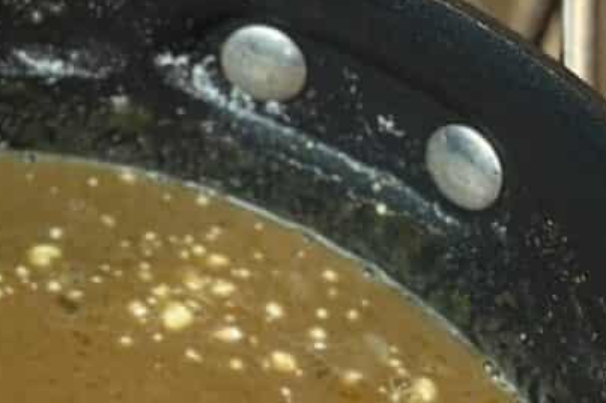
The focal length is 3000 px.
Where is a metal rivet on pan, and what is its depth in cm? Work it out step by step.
Location: (263, 63)
Edges: (226, 41), (304, 84)
Apparent size = sqrt((304 - 226)^2 + (84 - 41)^2) = 89 px
Actual size: about 1.7 cm
Distance = focal length * actual size / apparent size = 3000 * 1.7 / 89 = 57.3 cm
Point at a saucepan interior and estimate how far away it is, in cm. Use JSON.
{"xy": [160, 96], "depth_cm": 56.7}
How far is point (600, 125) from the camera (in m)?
0.496
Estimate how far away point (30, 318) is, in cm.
54.5
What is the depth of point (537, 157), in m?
0.518
